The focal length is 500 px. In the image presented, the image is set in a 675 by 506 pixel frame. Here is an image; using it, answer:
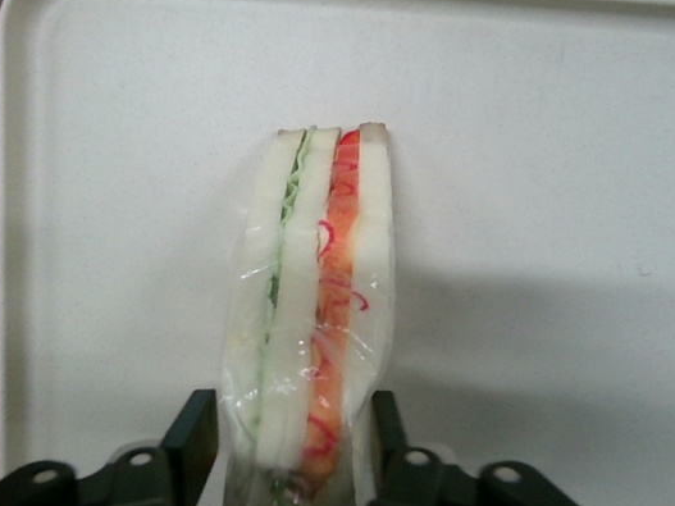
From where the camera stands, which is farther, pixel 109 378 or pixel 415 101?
pixel 109 378

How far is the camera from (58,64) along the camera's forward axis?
212 mm

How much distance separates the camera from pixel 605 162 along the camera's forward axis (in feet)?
0.682

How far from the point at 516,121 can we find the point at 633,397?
0.132 metres

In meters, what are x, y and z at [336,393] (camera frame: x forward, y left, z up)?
(0.131, 0.000, -0.037)

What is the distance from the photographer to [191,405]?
0.469 feet

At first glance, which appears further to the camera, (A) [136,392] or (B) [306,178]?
(A) [136,392]

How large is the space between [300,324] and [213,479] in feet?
0.421

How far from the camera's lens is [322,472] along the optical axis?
123 millimetres

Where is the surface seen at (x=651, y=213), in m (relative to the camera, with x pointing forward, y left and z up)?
(0.210, -0.132, 0.017)

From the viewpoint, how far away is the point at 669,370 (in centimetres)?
21.8

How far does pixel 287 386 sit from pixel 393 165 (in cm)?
11.4

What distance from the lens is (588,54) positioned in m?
0.203

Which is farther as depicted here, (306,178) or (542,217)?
(542,217)

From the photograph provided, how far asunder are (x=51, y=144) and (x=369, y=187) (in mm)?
144

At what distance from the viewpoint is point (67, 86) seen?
21.3 cm

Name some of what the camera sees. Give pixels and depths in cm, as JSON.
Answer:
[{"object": "wrapped sandwich", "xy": [310, 323], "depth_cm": 14.6}]

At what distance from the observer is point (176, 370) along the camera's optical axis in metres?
0.227
